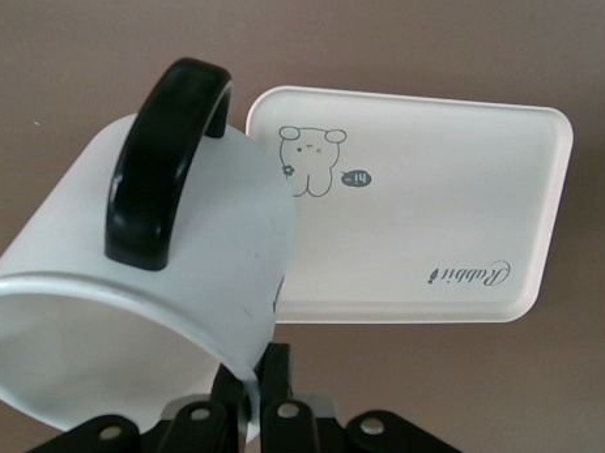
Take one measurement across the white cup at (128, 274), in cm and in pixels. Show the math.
Real size ~ 7.9 cm
Opposite edges: (4, 252), (274, 301)
Size in the image = sqrt((274 - 4)**2 + (301 - 252)**2) = 274 px
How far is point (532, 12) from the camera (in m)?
0.446
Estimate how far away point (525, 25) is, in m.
0.449
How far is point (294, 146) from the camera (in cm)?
44.5
